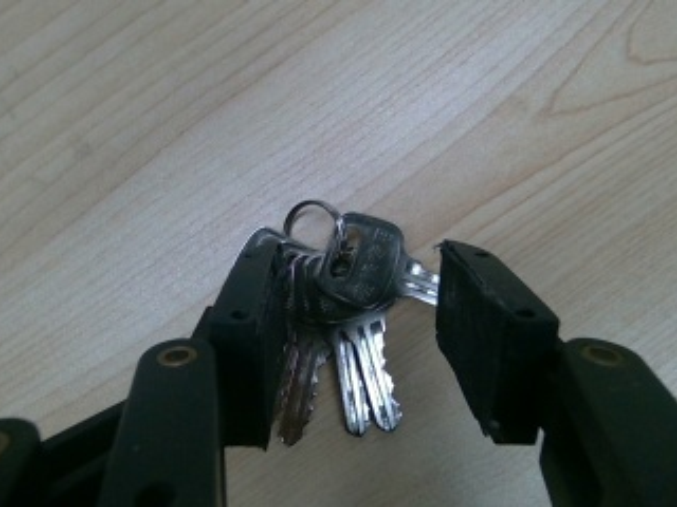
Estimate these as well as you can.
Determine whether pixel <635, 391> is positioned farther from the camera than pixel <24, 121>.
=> no
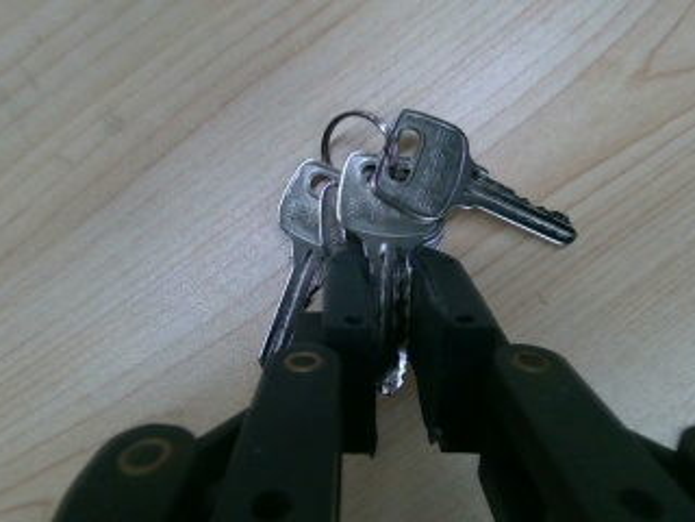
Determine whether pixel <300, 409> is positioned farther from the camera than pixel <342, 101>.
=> no
